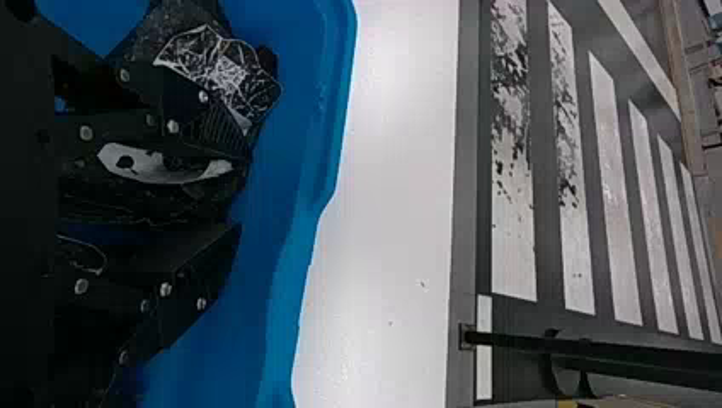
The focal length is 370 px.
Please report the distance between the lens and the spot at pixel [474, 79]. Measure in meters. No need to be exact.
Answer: About 1.86 meters.
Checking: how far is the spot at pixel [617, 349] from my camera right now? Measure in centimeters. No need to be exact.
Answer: Looks like 107 centimeters.
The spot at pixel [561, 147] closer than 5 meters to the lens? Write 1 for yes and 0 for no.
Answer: 1
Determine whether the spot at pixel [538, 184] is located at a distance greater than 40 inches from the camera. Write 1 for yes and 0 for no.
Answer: 1
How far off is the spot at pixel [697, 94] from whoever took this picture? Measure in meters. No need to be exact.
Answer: I'd estimate 5.65 meters.
